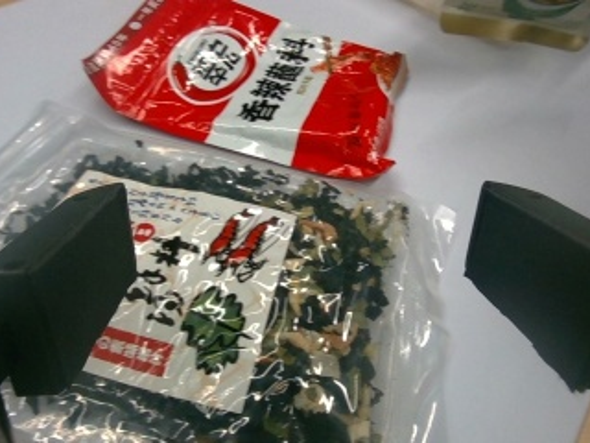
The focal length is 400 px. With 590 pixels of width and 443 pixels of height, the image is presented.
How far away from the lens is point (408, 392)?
0.18 m

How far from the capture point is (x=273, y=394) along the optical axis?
0.15 metres

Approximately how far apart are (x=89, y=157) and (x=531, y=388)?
26.4 centimetres

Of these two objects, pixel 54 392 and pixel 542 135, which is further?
pixel 542 135

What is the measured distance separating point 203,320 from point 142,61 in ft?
0.68

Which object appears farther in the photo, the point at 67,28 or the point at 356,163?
the point at 67,28

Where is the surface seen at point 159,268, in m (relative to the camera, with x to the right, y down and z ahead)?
(-0.062, 0.022, 0.181)

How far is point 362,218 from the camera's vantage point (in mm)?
223

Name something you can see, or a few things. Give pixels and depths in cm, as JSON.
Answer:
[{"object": "bag", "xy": [190, 277], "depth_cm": 17.9}]

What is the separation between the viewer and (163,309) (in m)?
0.17

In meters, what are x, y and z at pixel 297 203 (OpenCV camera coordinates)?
(0.001, -0.010, 0.219)

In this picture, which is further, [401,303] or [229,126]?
[229,126]

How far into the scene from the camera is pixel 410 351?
0.614 ft

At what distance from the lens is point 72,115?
265mm

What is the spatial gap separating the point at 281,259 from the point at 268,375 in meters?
0.05

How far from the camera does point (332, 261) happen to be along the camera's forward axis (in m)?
0.20

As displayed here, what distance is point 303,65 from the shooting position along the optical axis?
317 millimetres

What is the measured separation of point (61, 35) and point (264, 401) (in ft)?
1.10
